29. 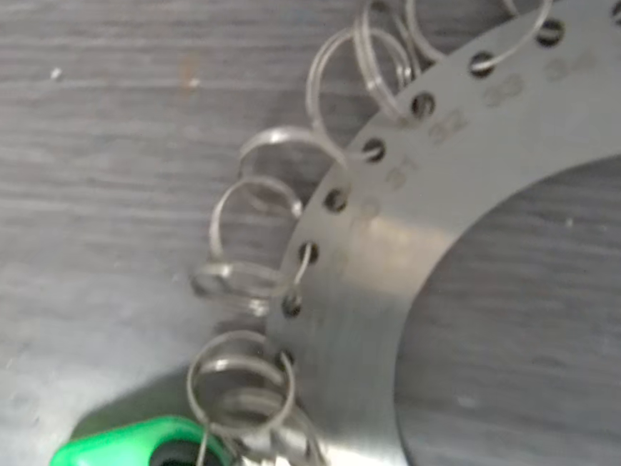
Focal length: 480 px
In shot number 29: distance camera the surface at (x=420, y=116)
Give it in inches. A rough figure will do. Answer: 4 inches
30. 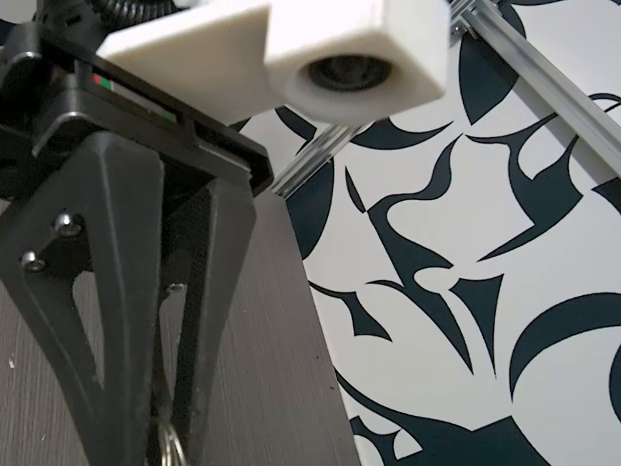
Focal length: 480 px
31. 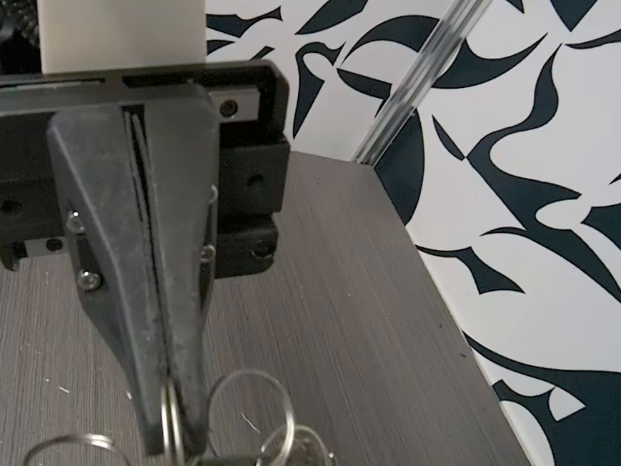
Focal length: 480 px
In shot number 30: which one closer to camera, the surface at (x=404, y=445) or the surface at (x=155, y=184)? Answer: the surface at (x=155, y=184)
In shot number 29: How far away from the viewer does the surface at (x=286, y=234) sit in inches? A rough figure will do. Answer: 4 inches
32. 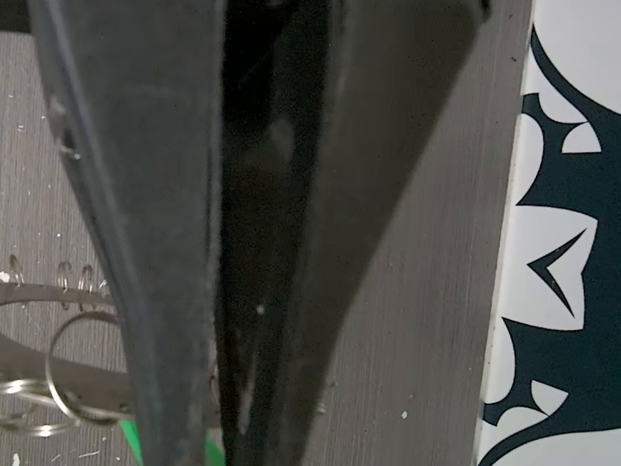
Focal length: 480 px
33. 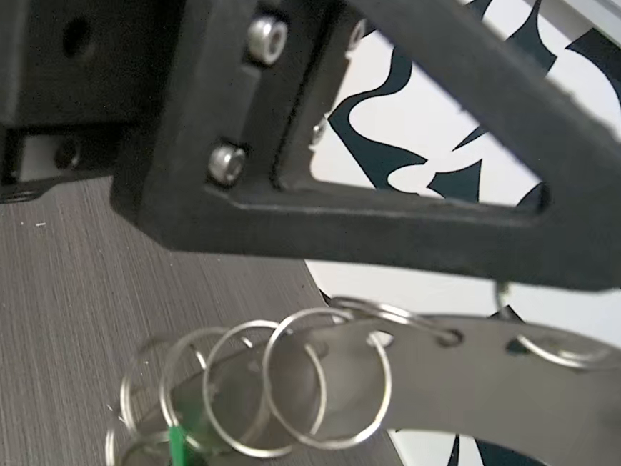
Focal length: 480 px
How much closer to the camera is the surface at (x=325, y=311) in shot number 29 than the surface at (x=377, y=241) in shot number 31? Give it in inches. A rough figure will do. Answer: 25 inches
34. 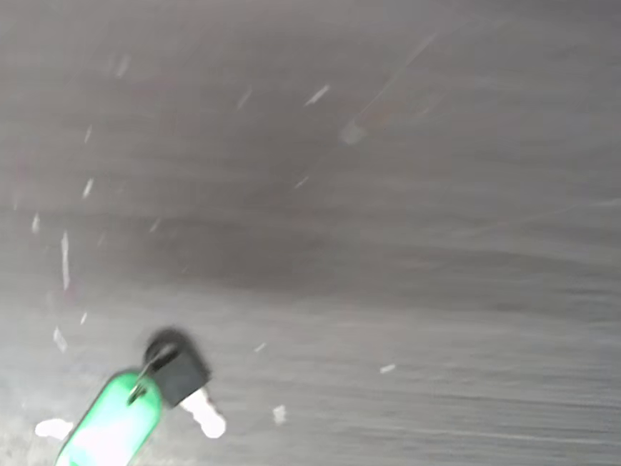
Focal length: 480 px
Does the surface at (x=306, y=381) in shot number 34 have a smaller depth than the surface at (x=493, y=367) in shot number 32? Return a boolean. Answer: true
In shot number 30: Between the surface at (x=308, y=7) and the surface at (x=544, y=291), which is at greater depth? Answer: the surface at (x=544, y=291)
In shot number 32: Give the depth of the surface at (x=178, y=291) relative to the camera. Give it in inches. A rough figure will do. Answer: 2 inches
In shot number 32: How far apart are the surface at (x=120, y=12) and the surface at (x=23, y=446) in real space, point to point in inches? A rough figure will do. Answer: 15 inches
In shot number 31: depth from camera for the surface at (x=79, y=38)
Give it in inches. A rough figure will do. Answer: 5 inches
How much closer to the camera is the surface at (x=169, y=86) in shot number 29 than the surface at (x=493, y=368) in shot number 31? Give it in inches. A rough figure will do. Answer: 23 inches
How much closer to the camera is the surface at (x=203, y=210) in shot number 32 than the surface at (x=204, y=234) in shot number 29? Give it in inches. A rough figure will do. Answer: 2 inches
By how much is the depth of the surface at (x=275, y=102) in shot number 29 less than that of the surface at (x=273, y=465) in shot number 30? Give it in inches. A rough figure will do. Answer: 16 inches
